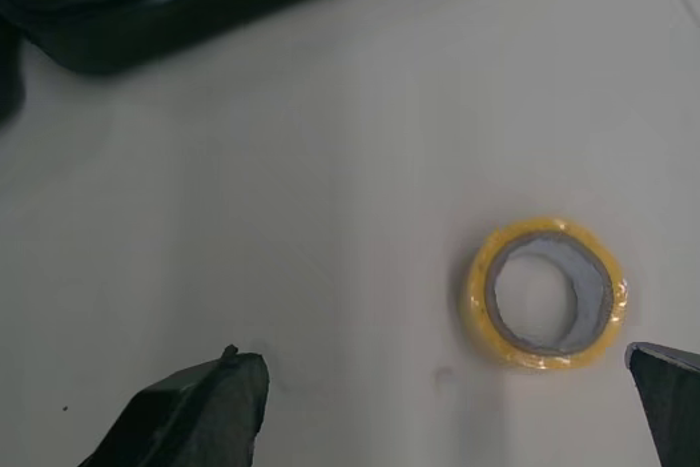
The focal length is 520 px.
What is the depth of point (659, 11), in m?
0.177
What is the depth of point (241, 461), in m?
0.084
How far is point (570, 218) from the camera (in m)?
0.158
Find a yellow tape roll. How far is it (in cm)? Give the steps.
Location: (556, 238)
Edges: (467, 278), (624, 309)
Size in the image = √((624 - 467)² + (309 - 278)²) = 160 px
Physical size ≈ 4.6 cm
Distance = focal length · physical size / size in the image = 520 · 4.6 / 160 = 14.9 cm
